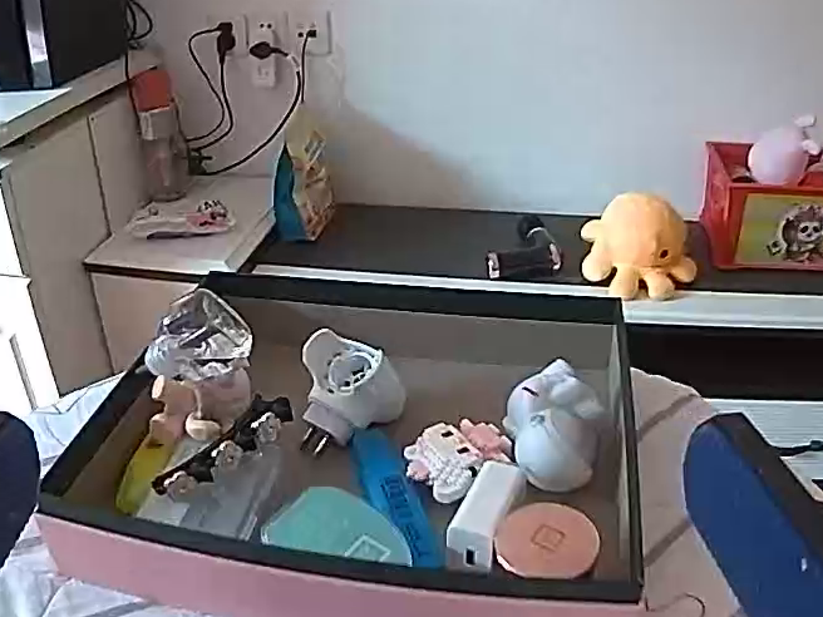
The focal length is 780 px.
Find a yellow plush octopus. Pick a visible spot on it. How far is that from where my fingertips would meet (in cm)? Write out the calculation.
Where the fingertips would meet: at (362, 415), depth ≈ 12.9 cm
Yellow plush octopus: at (637, 233), depth ≈ 115.1 cm
Forward = object depth - fingertip depth = 115.1 - 12.9 = 102.2 cm
Right of the fingertips ≈ 43.9 cm
Down from the fingertips ≈ 1.3 cm
Total distance = √(forward² + right² + down²) = √(102.2² + 43.9² + 1.3²) = 111.2 cm
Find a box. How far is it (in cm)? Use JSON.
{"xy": [464, 348], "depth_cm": 49.6}
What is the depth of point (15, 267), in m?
1.154
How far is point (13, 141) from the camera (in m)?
1.147
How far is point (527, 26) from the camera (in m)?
1.354
